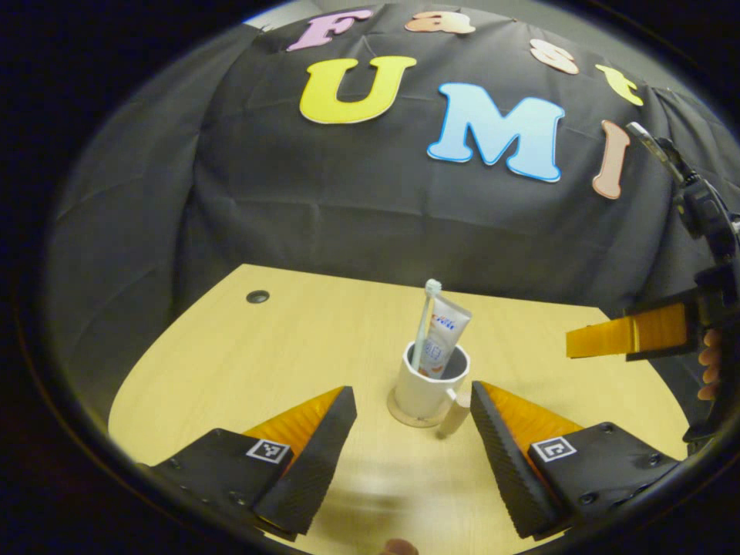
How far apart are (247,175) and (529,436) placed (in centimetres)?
93.4

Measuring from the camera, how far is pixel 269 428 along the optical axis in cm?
9.0

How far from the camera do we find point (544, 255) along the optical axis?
26.06 inches

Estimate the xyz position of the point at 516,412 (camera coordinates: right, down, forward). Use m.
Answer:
(0.069, 0.078, 0.089)

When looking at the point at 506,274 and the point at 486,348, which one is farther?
the point at 506,274

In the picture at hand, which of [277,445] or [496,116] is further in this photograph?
[496,116]

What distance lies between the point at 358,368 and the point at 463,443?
0.218m

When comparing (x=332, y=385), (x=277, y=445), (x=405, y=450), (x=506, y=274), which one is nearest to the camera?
(x=277, y=445)

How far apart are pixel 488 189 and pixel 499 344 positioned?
50.5cm

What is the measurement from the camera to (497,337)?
47.9 centimetres

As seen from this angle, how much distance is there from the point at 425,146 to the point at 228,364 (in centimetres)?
76.1

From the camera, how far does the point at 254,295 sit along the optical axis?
22.61 inches

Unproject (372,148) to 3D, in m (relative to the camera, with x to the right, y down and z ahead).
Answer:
(-0.009, -0.428, 0.634)

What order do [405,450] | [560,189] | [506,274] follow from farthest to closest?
[506,274], [560,189], [405,450]

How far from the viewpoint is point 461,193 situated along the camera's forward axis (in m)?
0.653

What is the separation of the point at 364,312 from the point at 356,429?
30.6 centimetres

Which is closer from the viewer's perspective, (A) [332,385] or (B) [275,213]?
(A) [332,385]

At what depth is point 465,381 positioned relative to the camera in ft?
1.189

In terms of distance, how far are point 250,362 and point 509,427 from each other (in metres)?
0.412

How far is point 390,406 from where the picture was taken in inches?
12.37

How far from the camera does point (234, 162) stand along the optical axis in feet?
2.228

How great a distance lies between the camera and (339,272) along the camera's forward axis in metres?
0.837

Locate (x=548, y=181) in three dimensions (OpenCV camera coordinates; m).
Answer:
(0.523, -0.345, 0.551)
